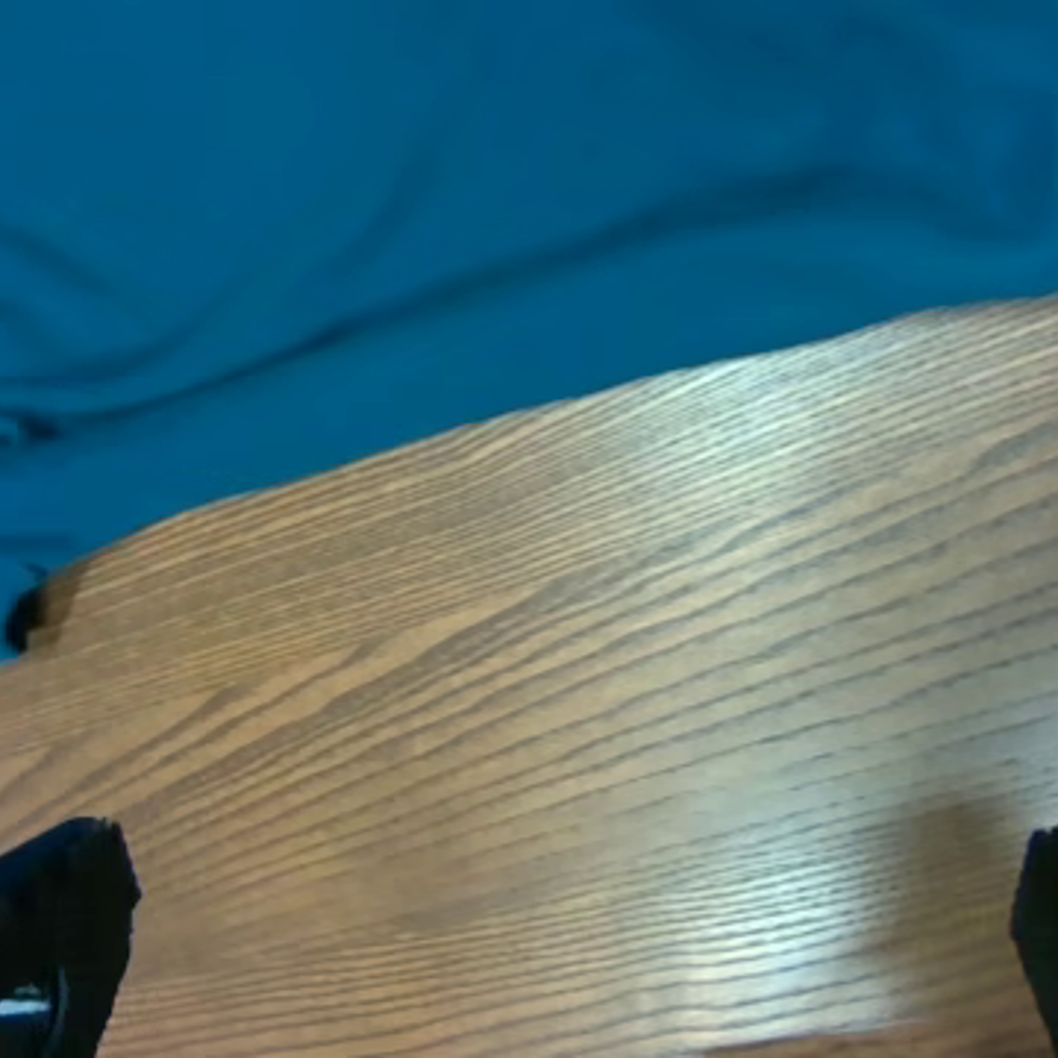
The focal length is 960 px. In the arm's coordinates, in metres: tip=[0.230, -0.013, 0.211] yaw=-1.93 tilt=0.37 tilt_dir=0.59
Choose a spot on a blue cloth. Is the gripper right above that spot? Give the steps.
Blue cloth: at (101, 260)
Where the gripper would land: (790, 495)
Error right in the picture ≈ -0.268 m
Error up in the picture ≈ 0.076 m
Picture right, in the arm's axes = (cos(yaw), sin(yaw)) = (cos(-1.93), sin(-1.93)) = (-0.352, -0.936)
Picture up, in the arm's axes = (-sin(yaw), cos(yaw)) = (0.936, -0.352)
Move = error right · picture right + error up · picture up = -0.268 · (-0.352, -0.936) + 0.076 · (0.936, -0.352) = (0.165, 0.224) m
Target = tip + move = (0.230, -0.013) + (0.165, 0.224) = (0.395, 0.211) m
Length of the move = √(0.165² + 0.224²) = 0.278 m
Lined up (within 0.02 m)? 0.278 ≥ 0.02, so no
